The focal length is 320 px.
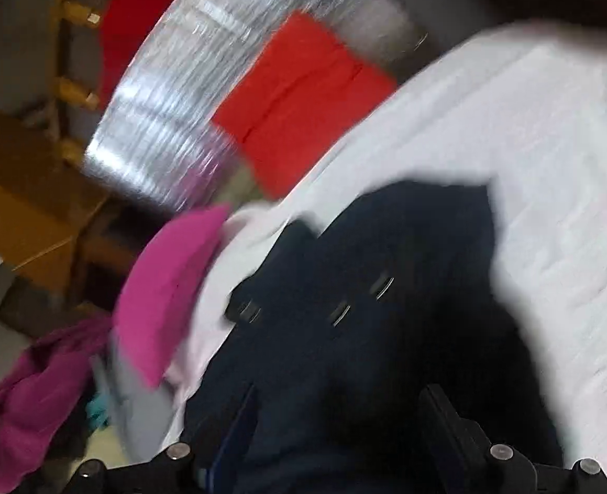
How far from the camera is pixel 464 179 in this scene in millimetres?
285

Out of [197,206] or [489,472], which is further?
[197,206]

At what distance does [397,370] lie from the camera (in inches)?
7.13

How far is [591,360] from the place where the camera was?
0.381 feet

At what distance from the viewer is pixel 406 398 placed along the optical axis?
0.17 metres

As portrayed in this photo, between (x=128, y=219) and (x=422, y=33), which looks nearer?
(x=422, y=33)

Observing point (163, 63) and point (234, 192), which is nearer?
point (163, 63)

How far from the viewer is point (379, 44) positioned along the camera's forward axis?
75.8 centimetres

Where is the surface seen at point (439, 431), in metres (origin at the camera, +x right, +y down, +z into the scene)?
(0.042, 0.056, 0.081)

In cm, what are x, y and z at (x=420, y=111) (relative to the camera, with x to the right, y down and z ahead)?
(17.1, -21.4, 44.1)

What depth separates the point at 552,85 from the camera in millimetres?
241

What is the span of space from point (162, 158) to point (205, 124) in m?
0.19

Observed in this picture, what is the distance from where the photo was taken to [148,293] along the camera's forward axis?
1.978ft

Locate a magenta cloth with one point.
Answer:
[32, 406]

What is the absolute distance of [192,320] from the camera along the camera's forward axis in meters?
0.67

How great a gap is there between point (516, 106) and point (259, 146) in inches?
24.99

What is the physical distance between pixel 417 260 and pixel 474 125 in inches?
8.80

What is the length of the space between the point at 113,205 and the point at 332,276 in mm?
1074
